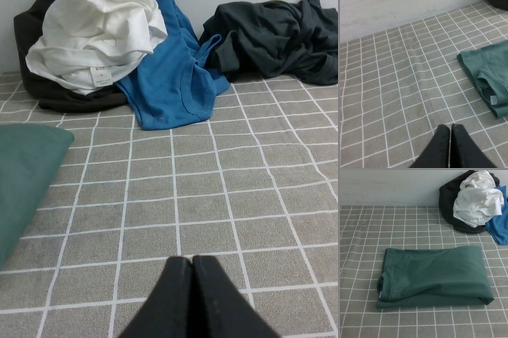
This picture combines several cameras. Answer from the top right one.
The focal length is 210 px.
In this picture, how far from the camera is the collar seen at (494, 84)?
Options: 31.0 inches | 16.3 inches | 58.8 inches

16.3 inches

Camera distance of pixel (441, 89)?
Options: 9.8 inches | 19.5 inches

19.5 inches

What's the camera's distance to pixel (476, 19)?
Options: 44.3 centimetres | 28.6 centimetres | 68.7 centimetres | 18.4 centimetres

68.7 centimetres

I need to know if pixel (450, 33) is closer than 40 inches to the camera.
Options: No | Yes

Yes

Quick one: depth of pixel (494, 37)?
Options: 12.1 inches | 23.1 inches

23.1 inches

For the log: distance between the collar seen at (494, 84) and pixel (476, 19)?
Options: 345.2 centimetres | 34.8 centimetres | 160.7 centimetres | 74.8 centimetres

34.8 centimetres

